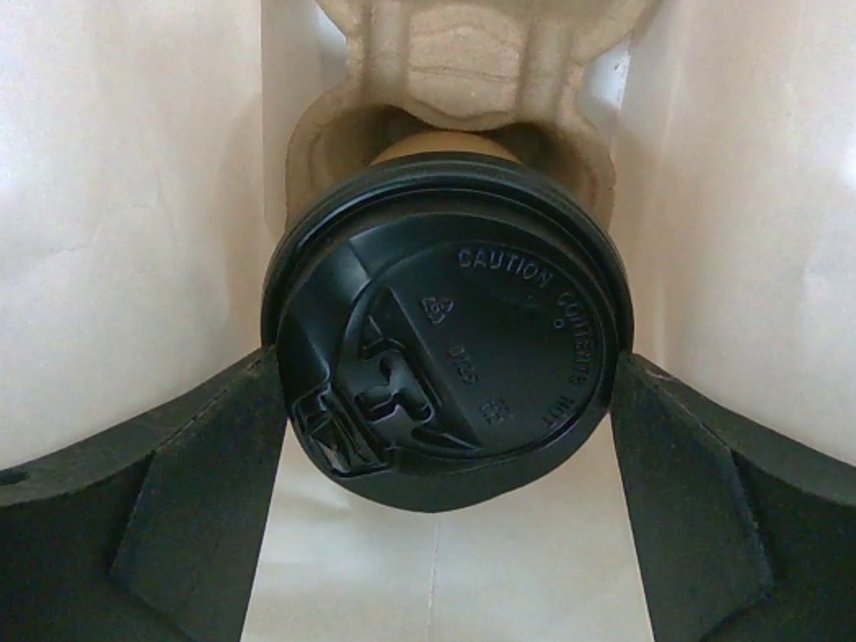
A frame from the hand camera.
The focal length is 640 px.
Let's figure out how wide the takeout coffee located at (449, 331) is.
3.0 in
